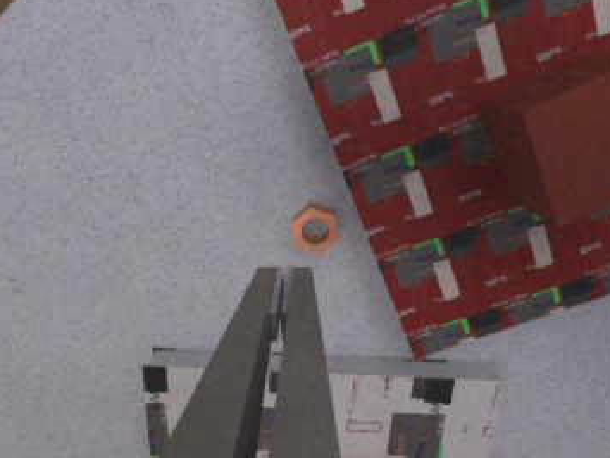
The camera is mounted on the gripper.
[request] Which is closest to the camera between the block at [585, 135] and the nut at [309, 240]?
[reply] The block
[request] The spot at pixel [350, 422] and the book at [419, 80]: which one is nearer to the camera?
[reply] The book at [419, 80]
[request] Is the spot at pixel [21, 74] in excess of 0.1 m from the lens?
[reply] Yes
[request] Who's farther from the camera here, the spot at pixel [104, 295] or the spot at pixel [567, 216]?
[reply] The spot at pixel [104, 295]
